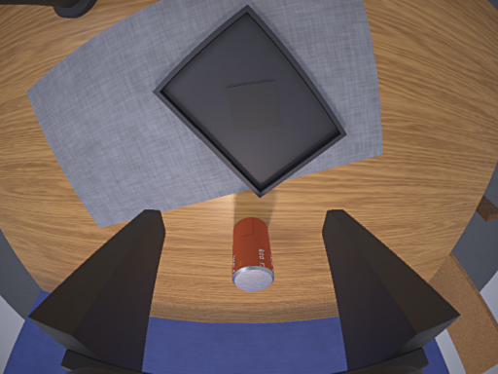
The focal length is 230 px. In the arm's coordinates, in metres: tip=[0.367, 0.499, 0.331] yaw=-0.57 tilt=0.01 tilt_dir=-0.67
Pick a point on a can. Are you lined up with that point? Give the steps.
Can: at (252, 256)
Spot straight below the gripper: (241, 101)
Offset right in the image ≈ 0.015 m
Offset up in the image ≈ -0.207 m
Image right, in the arm's axes = (cos(yaw), sin(yaw)) = (cos(-0.57), sin(-0.57)) = (0.842, -0.540)
Image up, in the arm's axes = (-sin(yaw), cos(yaw)) = (0.540, 0.842)
Move = offset right × image right + offset up × image up = 0.015 × (0.842, -0.540) + (-0.207) × (0.540, 0.842) = (-0.099, -0.182) m
New position = tip + move = (0.367, 0.499) + (-0.099, -0.182) = (0.268, 0.317) m
Length of the move = √((-0.099)² + (-0.182)²) = 0.207 m
Lined up (within 0.02 m)? 0.207 ≥ 0.02, so no
